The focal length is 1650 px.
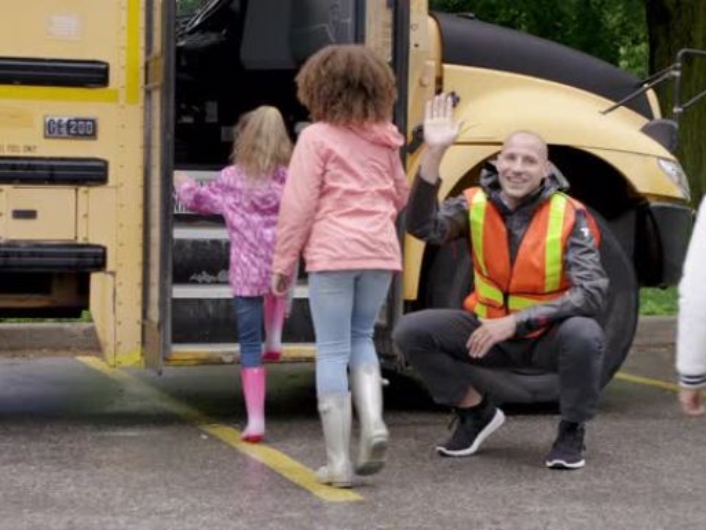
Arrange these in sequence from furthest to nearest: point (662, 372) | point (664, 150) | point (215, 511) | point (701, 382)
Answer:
1. point (662, 372)
2. point (664, 150)
3. point (215, 511)
4. point (701, 382)

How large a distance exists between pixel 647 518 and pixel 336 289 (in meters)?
1.20

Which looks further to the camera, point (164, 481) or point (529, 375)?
point (529, 375)

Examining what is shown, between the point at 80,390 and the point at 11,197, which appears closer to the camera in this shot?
the point at 11,197

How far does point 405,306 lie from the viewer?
6789 millimetres

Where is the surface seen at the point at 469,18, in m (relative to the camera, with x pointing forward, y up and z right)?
(7.37, 1.10, 0.52)

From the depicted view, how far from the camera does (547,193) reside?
19.1 feet

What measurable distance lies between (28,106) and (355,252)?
61.7 inches

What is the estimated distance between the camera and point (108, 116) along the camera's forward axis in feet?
20.3

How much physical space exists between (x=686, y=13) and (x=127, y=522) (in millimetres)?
10178

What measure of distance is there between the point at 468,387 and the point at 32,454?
1.57m

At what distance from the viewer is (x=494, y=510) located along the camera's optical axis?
4999 mm

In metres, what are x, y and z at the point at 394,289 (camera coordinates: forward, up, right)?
(6.43, -0.10, 0.16)

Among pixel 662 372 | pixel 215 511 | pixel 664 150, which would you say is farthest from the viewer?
pixel 662 372

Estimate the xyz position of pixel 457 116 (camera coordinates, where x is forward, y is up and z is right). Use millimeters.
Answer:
(6773, 610, 429)

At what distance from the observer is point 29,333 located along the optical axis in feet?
20.9

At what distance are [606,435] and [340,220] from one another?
1.75m

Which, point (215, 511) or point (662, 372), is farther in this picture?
point (662, 372)

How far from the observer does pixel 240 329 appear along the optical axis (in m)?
6.08

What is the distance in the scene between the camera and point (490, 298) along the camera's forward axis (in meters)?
5.88

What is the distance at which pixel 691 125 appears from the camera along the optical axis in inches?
521

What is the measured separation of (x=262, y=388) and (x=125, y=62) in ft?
4.35

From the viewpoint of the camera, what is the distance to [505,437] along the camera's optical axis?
6.33 meters
